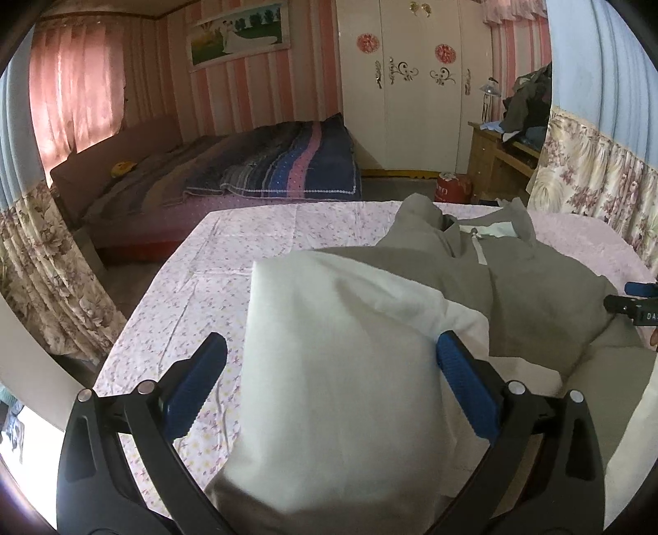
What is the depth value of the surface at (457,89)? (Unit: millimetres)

1850 mm

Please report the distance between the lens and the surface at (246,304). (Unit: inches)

10.4 in

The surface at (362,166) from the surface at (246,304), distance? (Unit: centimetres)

247.6 cm

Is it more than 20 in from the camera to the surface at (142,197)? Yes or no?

Yes

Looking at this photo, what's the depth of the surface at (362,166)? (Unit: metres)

2.468 m

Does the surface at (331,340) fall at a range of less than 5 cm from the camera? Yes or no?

No

